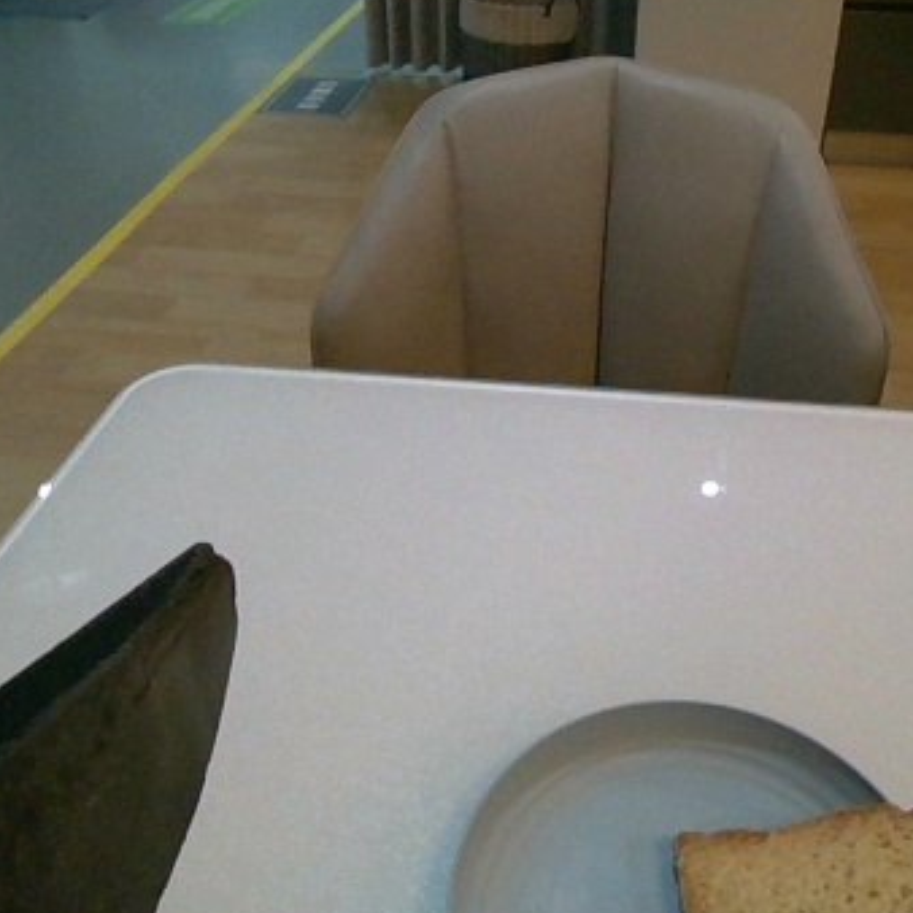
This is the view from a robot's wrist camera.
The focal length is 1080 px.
Do you know how far the fingertips are from the bread @ column 860, row 900 (centimetres)?
37.8 cm.

